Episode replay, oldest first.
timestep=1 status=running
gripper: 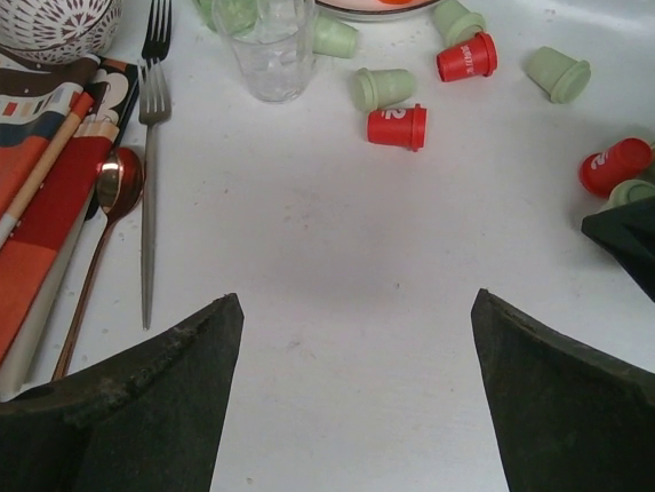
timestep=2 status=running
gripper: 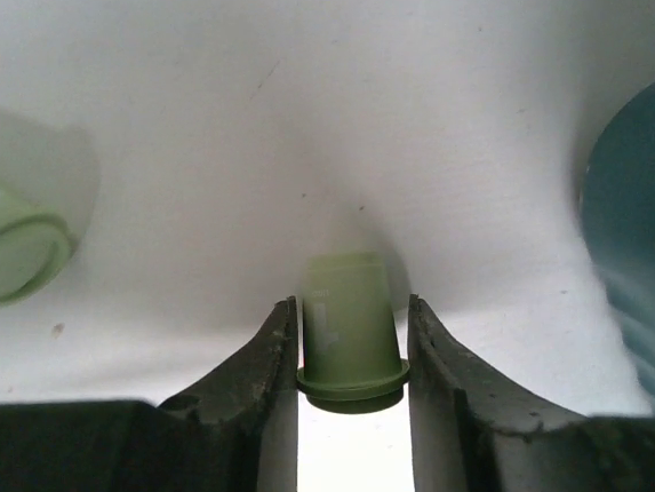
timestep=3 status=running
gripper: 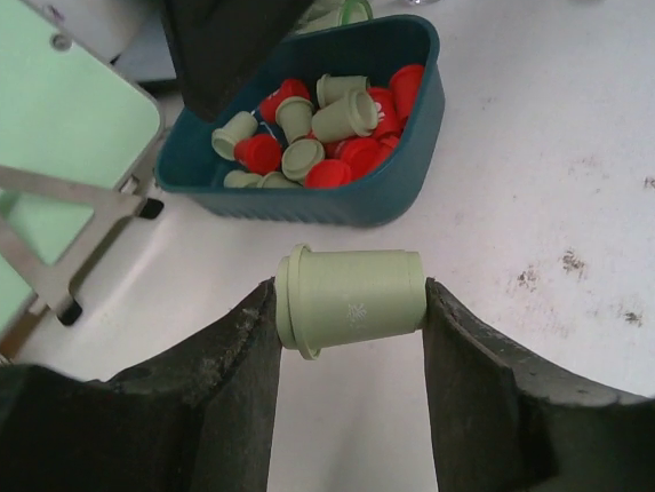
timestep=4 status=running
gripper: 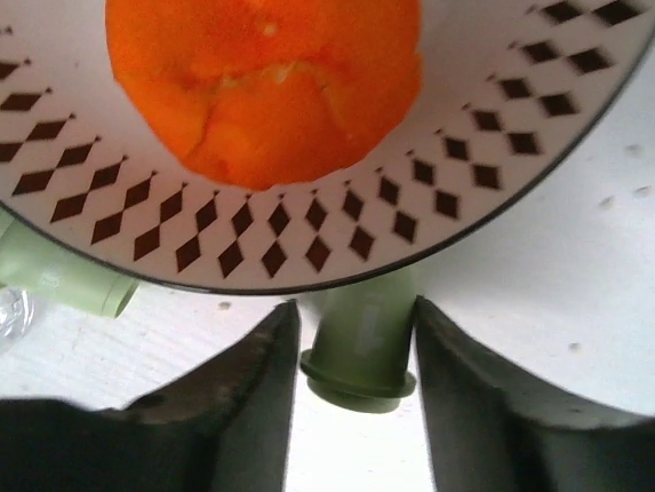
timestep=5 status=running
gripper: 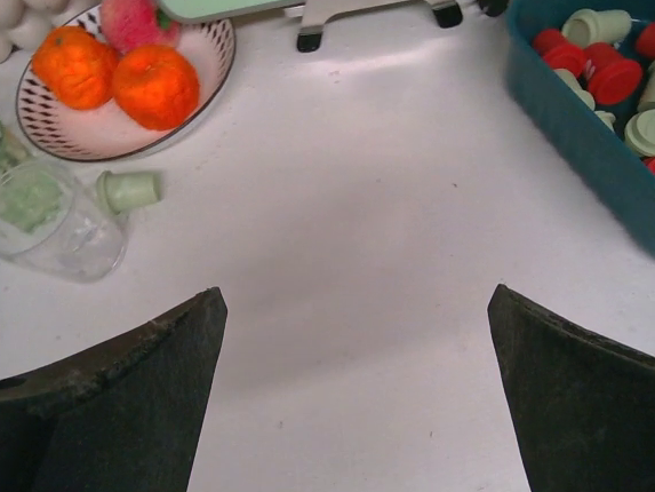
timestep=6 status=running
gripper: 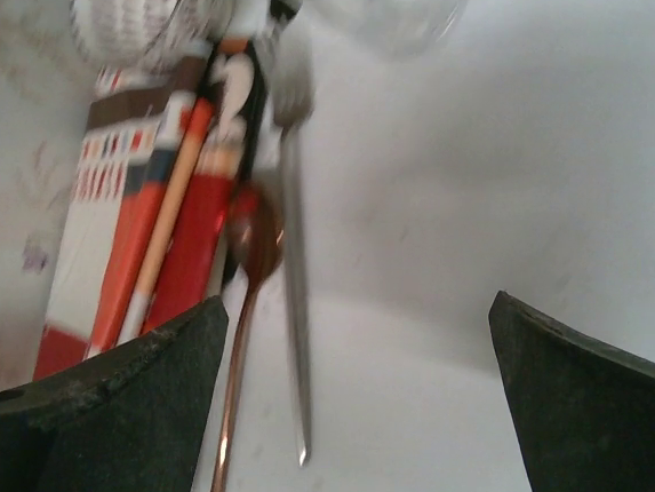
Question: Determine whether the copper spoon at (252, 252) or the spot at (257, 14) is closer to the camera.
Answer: The copper spoon at (252, 252).

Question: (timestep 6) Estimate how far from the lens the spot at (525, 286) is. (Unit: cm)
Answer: 17.3 cm.

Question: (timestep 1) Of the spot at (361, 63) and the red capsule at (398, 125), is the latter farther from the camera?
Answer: No.

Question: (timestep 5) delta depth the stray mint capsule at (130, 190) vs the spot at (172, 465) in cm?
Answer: 25.7 cm.

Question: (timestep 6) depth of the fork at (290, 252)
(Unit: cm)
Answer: 23.2 cm.

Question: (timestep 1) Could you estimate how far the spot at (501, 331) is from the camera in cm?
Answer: 11.8 cm.

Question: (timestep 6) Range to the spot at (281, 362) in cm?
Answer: 22.9 cm.

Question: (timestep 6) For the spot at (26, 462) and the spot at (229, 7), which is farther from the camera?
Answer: The spot at (229, 7).

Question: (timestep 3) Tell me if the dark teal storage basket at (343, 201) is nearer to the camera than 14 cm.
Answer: No.

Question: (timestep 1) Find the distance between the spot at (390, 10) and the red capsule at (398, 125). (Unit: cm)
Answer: 10.3 cm.

